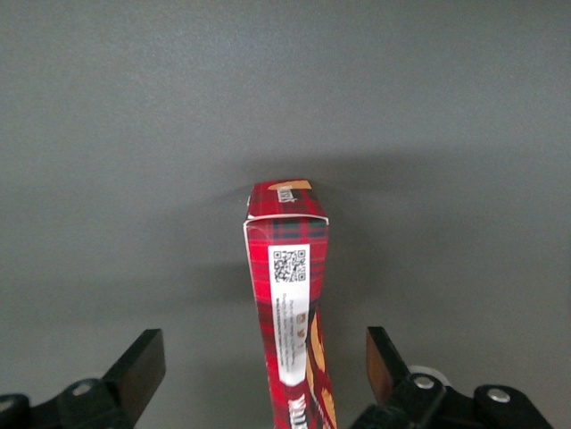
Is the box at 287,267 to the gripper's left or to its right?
Right
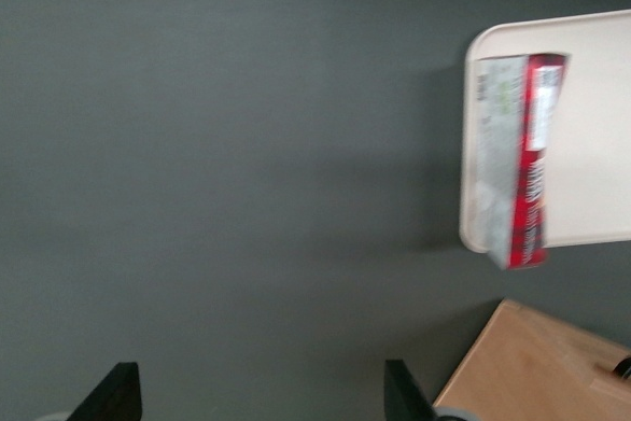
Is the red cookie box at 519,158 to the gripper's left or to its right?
Right
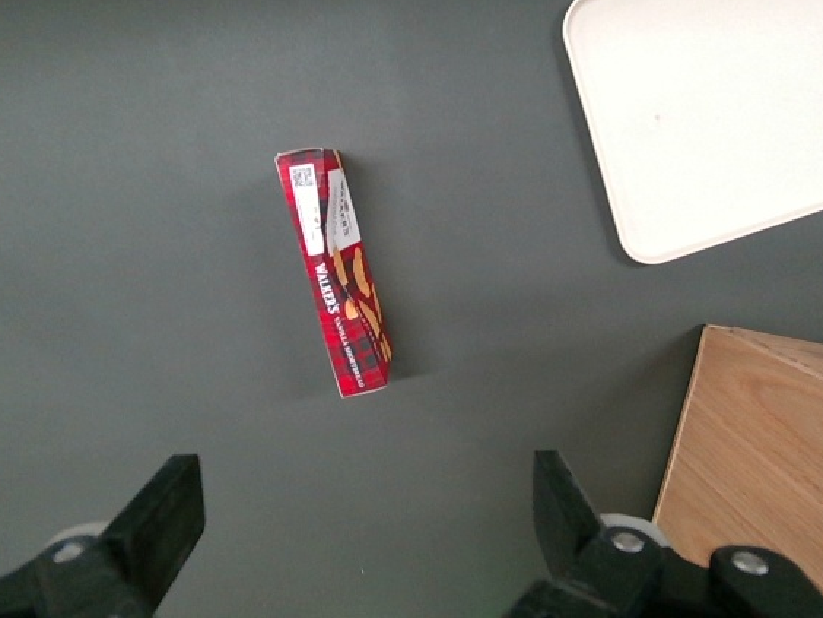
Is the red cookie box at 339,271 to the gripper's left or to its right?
Left
